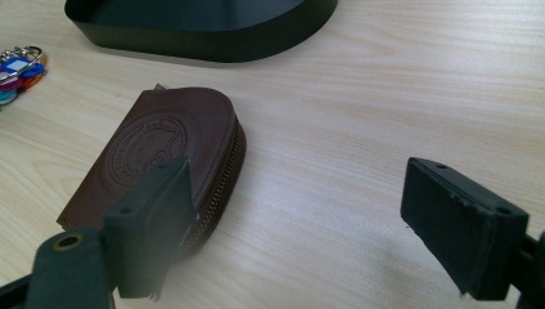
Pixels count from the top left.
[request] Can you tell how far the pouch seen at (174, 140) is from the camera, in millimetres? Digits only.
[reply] 159
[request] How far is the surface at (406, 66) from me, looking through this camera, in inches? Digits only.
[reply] 7.2
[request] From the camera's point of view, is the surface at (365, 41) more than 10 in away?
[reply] no
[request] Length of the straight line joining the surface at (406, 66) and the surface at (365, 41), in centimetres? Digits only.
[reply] 3.7
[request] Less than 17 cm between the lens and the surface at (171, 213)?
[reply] yes
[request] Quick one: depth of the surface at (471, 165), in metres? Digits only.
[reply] 0.141
